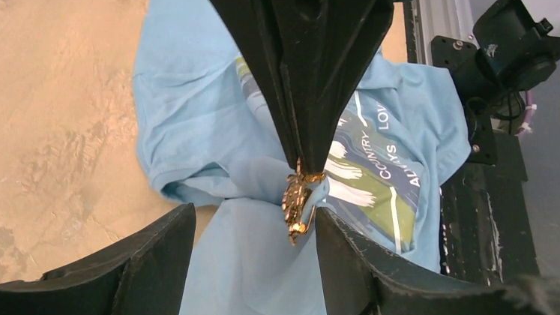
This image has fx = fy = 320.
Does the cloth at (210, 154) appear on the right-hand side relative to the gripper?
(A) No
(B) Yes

A

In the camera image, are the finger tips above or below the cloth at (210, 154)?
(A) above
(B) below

B

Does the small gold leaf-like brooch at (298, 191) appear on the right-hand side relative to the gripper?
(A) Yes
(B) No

A

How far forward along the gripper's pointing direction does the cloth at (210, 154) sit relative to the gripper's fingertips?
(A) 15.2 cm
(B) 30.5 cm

A

